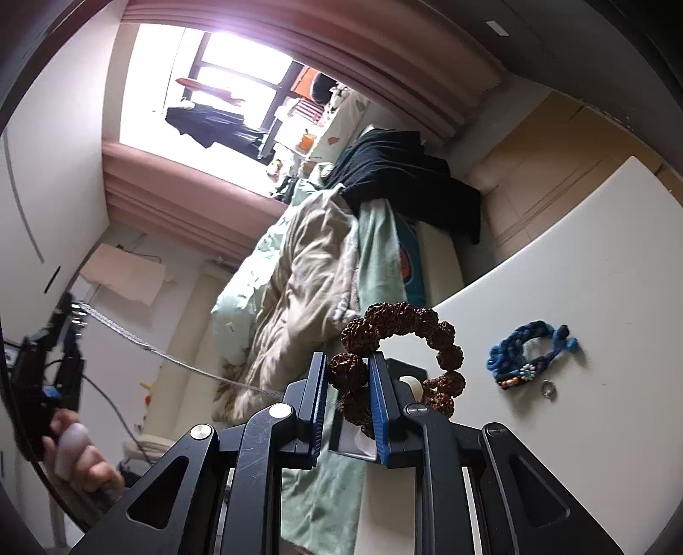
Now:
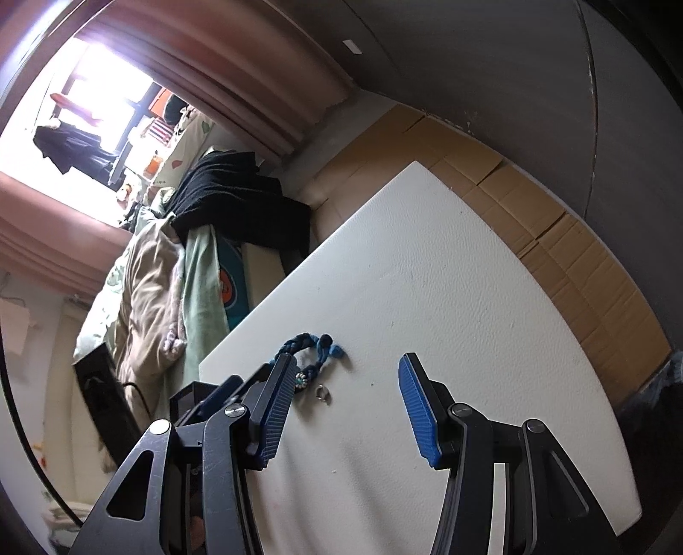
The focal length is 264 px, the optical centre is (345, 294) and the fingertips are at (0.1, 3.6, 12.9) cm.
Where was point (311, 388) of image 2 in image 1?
[536, 382]
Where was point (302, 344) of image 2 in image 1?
[535, 332]
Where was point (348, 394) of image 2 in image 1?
[578, 392]
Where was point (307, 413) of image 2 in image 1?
[524, 409]
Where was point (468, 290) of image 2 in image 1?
out of view
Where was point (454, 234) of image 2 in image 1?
[679, 236]
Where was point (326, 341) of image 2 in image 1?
[564, 332]
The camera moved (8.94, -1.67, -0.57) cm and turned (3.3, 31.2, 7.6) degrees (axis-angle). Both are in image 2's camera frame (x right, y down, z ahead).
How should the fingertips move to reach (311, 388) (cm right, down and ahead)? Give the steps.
Match in image 1: (536, 382)
Lens distortion: too large to triangulate
Estimated depth ≈ 22.8 cm
Right of the camera ≈ -3.1 cm
Down from the camera ≈ 8.6 cm
From the fingertips = (right, down, depth) − fingertips = (-3.1, 8.6, 22.8) − (0.1, 3.6, 12.9) = (-3.2, 5.0, 9.9) cm
Between the fingers? no
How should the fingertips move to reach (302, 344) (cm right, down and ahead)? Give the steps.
Match in image 1: (535, 332)
Lens distortion: too large to triangulate
Estimated depth ≈ 24.0 cm
Right of the camera ≈ -4.0 cm
Down from the camera ≈ 4.7 cm
From the fingertips = (right, down, depth) − fingertips = (-4.0, 4.7, 24.0) − (0.1, 3.6, 12.9) = (-4.1, 1.1, 11.1) cm
Between the fingers? no
